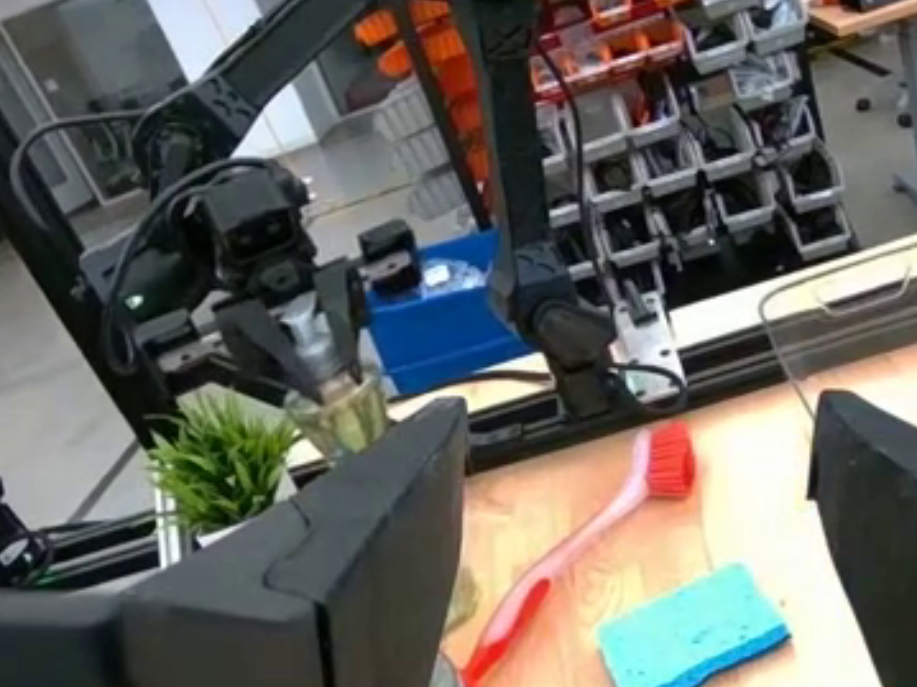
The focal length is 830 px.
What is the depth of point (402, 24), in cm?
264.1
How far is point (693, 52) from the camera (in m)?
2.23
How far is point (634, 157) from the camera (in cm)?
236.4
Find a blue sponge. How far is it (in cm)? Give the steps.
Location: (711, 624)
Edge pixels: (612, 674), (767, 601)
Size in pixels = √((767 - 612)² + (674 - 601)²) = 171 px
Actual size ≈ 10.2 cm
Depth = focal length · actual size / size in pixels = 830 · 10.2 / 171 = 49.5 cm
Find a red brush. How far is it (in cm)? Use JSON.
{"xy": [665, 460], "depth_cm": 62.7}
